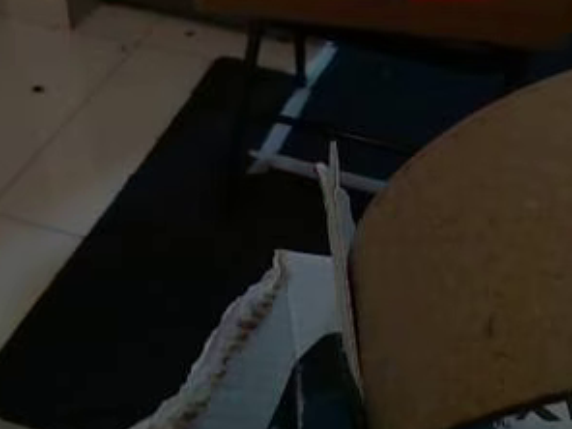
Which is nearer to us in this shot, pixel (408, 389) or pixel (286, 317)?
Options: pixel (286, 317) | pixel (408, 389)
Answer: pixel (408, 389)
What's the z-distance of pixel (431, 28) from the camera?
Options: 54.6 in | 35.2 in
Answer: 35.2 in
For this photo, is pixel (310, 399) or pixel (457, 41) closer to the camera?
Options: pixel (457, 41) | pixel (310, 399)
Answer: pixel (310, 399)
What's the camera depth reading for pixel (294, 424)?
Options: 7.3 in | 4.7 in | 11.2 in | 3.0 in
Answer: 3.0 in
